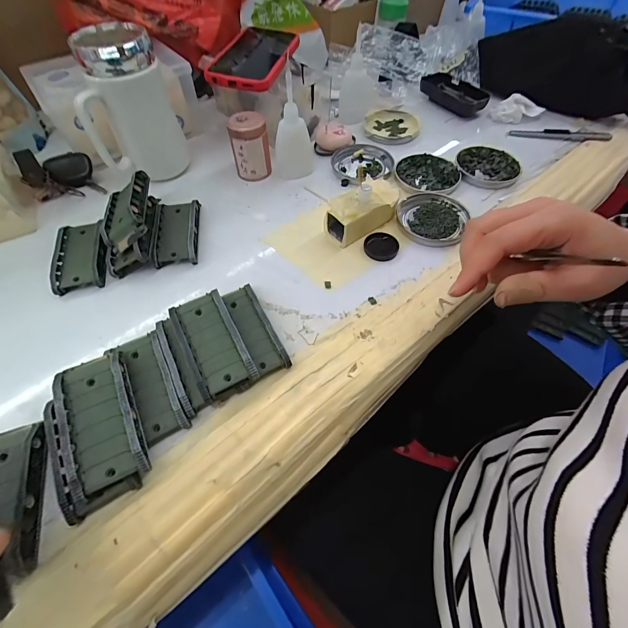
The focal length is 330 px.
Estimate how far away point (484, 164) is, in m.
0.41
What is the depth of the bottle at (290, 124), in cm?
38.4
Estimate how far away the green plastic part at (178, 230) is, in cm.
35.3
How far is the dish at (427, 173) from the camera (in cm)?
40.4
